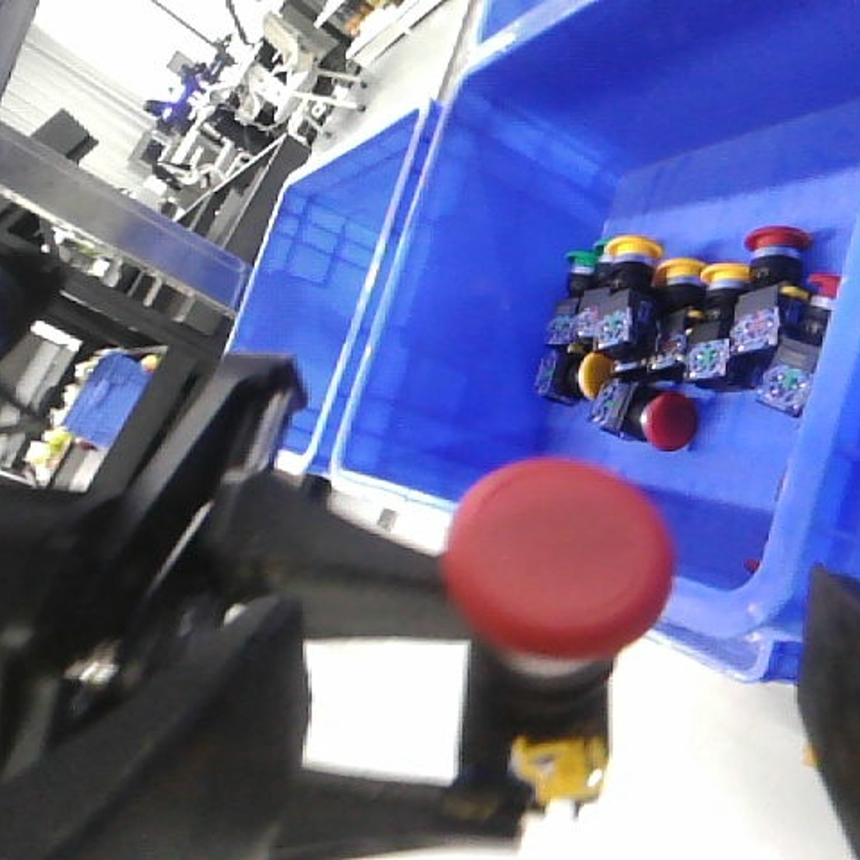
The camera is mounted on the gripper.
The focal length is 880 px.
* **fingertip approach offset of the round red-capped push button at (559, 550):** 0.027 meters.
